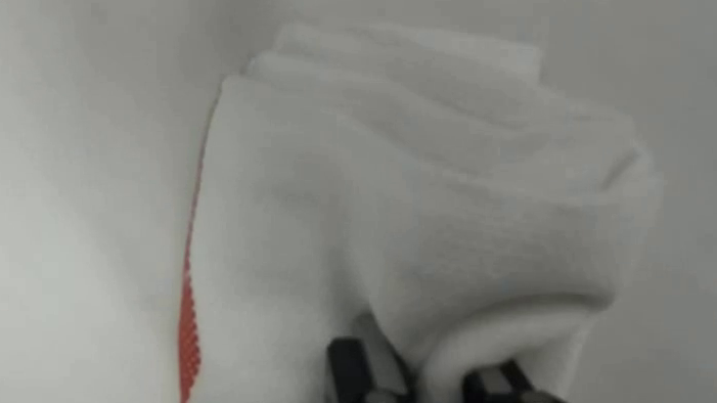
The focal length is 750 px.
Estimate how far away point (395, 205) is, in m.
0.146
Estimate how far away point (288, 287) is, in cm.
16.2
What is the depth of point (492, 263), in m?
0.140
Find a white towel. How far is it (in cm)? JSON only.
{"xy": [428, 195], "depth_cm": 14.2}
